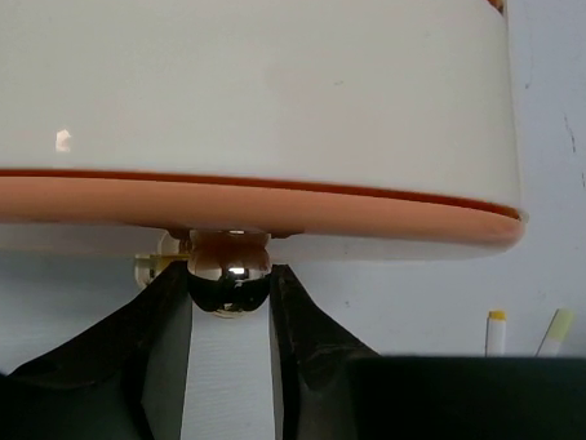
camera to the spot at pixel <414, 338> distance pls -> 399 mm
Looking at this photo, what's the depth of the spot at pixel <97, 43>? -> 84 mm
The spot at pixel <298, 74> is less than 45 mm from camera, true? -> no
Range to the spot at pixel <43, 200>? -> 81 mm
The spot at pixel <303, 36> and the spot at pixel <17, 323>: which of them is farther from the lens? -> the spot at pixel <17, 323>
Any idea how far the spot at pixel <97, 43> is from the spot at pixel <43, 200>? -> 28 mm
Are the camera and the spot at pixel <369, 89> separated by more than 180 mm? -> no
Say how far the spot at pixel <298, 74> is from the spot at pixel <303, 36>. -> 7 mm
